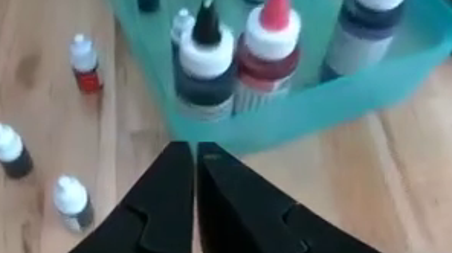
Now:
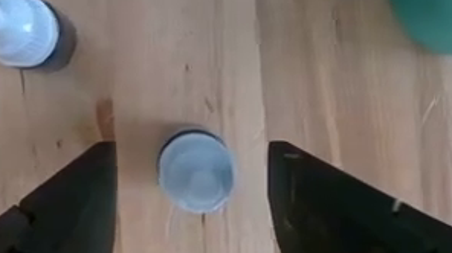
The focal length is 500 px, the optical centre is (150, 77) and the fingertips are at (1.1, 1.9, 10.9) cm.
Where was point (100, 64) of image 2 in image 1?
[42, 176]
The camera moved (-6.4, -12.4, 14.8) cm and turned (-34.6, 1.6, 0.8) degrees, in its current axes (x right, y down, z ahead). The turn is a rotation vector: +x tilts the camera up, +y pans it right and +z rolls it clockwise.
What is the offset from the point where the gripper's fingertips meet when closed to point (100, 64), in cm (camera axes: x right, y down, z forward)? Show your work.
In image 1: (42, 176)
Lens distortion: small
With the camera's turn undone = (42, 176) rotated by (34.6, -1.6, -0.8) degrees = (18, -138)
Parallax in y = -138 - 64 = -202 px
Pixels from centre = -138 - 77 = -215 px
Depth = (focal length * move down - pixels from centre * move ahead) / parallax = (500 * (-12.4) - (-215) * 14.8) / (-202) = (-6200 - (-3182)) / (-202) = -3018 / (-202) = 14.9 cm
Right of the camera = (x - centre x) * depth / focal length = (100 - 150) * 14.9 / 500 = -1.5 cm
Down from the camera = (y - centre y) * depth / focal length = (64 - 77) * 14.9 / 500 = -0.4 cm
Offset = (right, down, depth) - fingertips = (-1.5, -0.4, 14.9) - (1.1, 1.9, 10.9) = (-2.6, -2.3, 4.0) cm
If I closed now, would that point be between the fingertips? no
